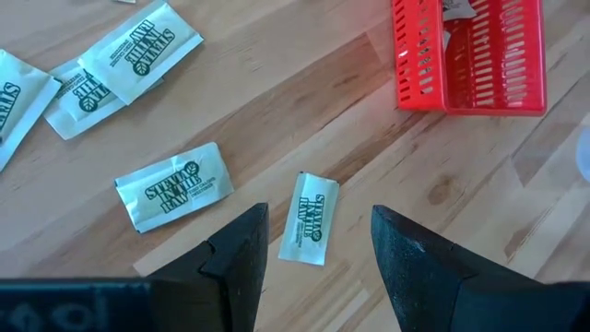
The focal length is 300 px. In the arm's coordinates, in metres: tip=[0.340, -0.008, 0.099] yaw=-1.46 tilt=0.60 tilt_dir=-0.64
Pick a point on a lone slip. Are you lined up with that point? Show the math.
Lone slip: at (310, 219)
Going straight down, the gripper lands at: (249, 207)
Error right in the picture ~ 0.045 m
Error up in the picture ~ -0.009 m
Picture right, in the arm's axes = (cos(yaw), sin(yaw)) = (cos(-1.46), sin(-1.46)) = (0.111, -0.994)
Picture up, in the arm's axes = (-sin(yaw), cos(yaw)) = (0.994, 0.111)
Move = error right * picture right + error up * picture up = 0.045 * (0.111, -0.994) + (-0.009) * (0.994, 0.111) = (-0.004, -0.046) m
Goal = tip + move = (0.340, -0.008) + (-0.004, -0.046) = (0.336, -0.054) m
Distance to move = sqrt((-0.004)**2 + (-0.046)**2) = 0.046 m
Lined up (within 0.02 m)? 0.046 >= 0.02, so no
